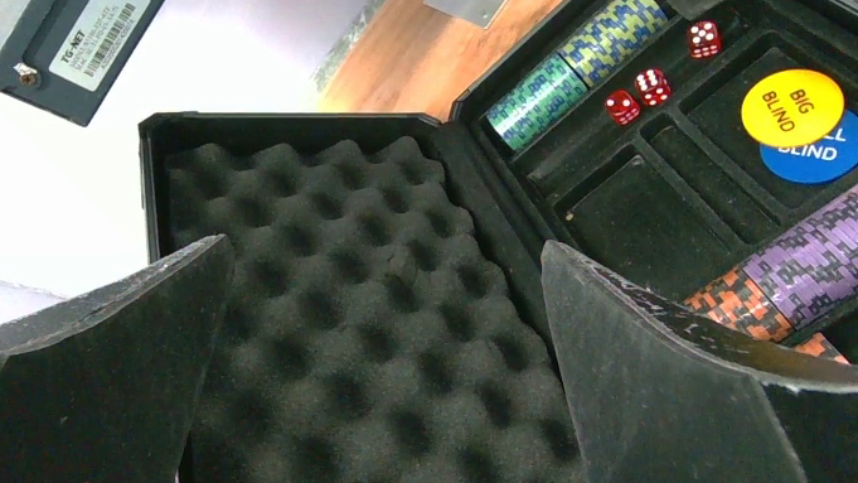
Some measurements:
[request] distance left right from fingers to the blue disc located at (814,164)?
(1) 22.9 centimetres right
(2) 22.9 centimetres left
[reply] (1) 22.9 centimetres right
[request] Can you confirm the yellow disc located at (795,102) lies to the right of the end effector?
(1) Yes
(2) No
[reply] (1) Yes
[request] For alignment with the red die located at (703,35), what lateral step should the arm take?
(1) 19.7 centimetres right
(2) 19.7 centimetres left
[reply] (1) 19.7 centimetres right
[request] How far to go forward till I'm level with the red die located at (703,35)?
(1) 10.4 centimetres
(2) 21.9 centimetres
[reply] (2) 21.9 centimetres
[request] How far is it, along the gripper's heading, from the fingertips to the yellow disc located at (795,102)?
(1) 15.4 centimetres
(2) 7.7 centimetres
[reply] (1) 15.4 centimetres
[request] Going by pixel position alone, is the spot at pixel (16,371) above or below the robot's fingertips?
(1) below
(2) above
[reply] (1) below
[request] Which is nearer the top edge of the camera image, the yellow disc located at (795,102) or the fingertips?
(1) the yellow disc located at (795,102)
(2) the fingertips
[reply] (1) the yellow disc located at (795,102)
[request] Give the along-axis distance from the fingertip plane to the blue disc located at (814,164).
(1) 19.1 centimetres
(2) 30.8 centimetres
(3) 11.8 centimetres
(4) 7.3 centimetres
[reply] (3) 11.8 centimetres
